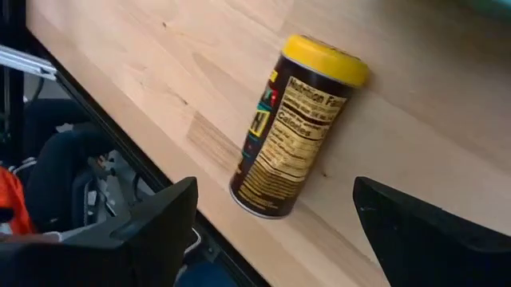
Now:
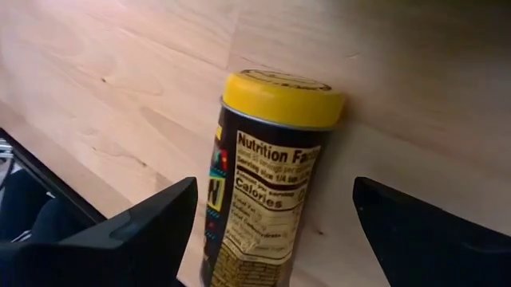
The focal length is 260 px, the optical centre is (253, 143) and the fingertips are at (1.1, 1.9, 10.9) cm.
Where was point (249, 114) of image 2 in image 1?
[303, 64]
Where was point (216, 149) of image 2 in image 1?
[268, 89]
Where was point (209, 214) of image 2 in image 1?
[250, 138]
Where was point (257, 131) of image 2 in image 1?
[306, 78]
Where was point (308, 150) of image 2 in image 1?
[338, 98]
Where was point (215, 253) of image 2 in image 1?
[248, 168]
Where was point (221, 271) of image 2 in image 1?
[250, 181]
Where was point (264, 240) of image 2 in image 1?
[291, 159]
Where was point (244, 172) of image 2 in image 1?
[287, 108]
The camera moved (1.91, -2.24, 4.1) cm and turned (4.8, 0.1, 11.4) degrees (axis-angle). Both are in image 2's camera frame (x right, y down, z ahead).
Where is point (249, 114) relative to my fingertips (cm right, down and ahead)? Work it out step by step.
In image 1: (303, 64)
Lens distortion: small
Without the rotation = (303, 64) rotated by (-4.8, -0.1, -11.4) degrees = (287, 79)
Shift in x = 287 − 249 = 38 px
Pixels from centre = 287 − 253 = 34 px
Depth = (focal length × move right − pixels from centre × move ahead) / shift = (260 × 1.91 − 34 × 4.1) / 38 = (496.6 − 139.4) / 38 = 357.2 / 38 = 9.4 cm
Right of the camera = (x − centre x) × depth / focal length = (249 − 253) × 9.4 / 260 = -0.1 cm
Down from the camera = (y − centre y) × depth / focal length = (114 − 143) × 9.4 / 260 = -1.0 cm
Offset = (right, down, depth) − fingertips = (-0.1, -1.0, 9.4) − (1.1, 1.9, 10.9) = (-1.2, -2.9, -1.5) cm
Between the fingers? no
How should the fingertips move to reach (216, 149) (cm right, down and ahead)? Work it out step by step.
In image 1: (268, 89)
Lens distortion: small
Without the rotation = (268, 89) rotated by (-4.8, -0.1, -11.4) degrees = (259, 109)
Shift in x = 259 − 216 = 43 px
Pixels from centre = 259 − 253 = 6 px
Depth = (focal length × move right − pixels from centre × move ahead) / shift = (260 × 1.91 − 6 × 4.1) / 43 = (496.6 − 24.6) / 43 = 472 / 43 = 11.0 cm
Right of the camera = (x − centre x) × depth / focal length = (216 − 253) × 11.0 / 260 = -1.6 cm
Down from the camera = (y − centre y) × depth / focal length = (149 − 143) × 11.0 / 260 = 0.3 cm
Offset = (right, down, depth) − fingertips = (-1.6, 0.3, 11.0) − (1.1, 1.9, 10.9) = (-2.7, -1.6, 0.1) cm
Between the fingers? maybe
